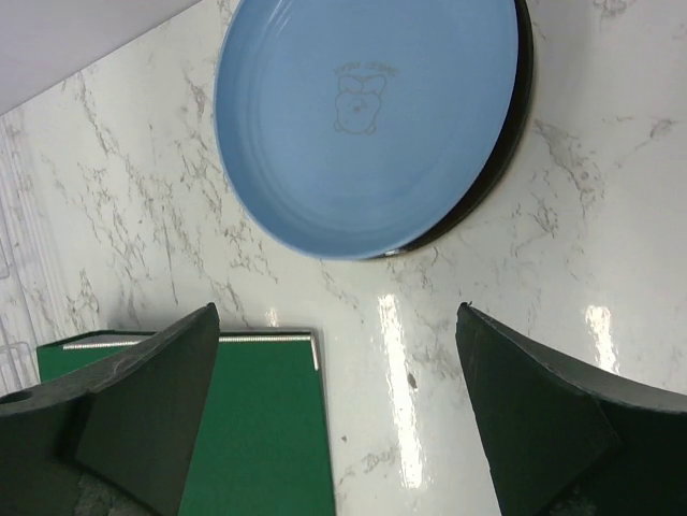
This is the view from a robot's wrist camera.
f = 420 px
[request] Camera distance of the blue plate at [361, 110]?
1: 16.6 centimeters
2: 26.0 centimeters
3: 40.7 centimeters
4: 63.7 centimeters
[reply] 2
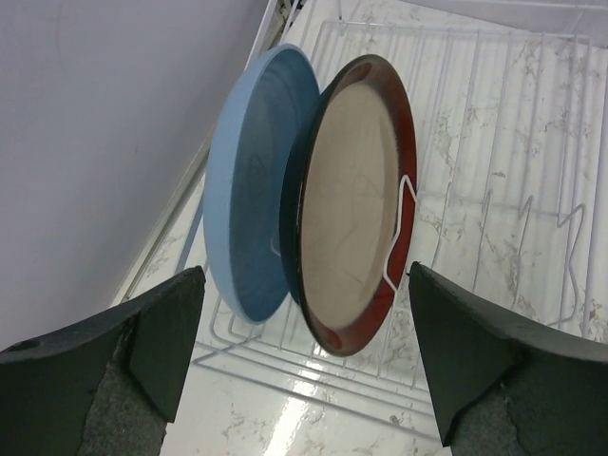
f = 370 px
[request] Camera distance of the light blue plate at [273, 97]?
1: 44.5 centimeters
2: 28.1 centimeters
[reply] 2
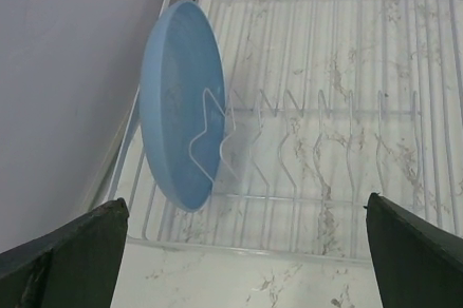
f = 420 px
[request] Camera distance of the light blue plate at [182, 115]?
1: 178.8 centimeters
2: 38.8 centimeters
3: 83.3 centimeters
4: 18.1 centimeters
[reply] 2
